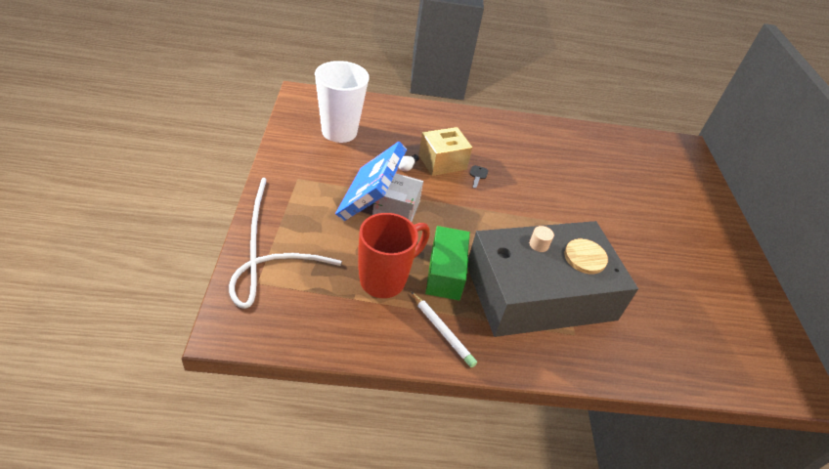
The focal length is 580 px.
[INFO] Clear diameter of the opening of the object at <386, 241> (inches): 2.6
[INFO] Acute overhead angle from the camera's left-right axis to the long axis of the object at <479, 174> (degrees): 74
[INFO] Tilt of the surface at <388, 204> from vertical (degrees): 0
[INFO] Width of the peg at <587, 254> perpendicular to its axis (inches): 2.1
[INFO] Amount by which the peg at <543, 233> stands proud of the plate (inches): 0.8
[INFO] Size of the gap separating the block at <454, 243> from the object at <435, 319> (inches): 0.5
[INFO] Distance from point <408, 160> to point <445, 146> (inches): 2.5
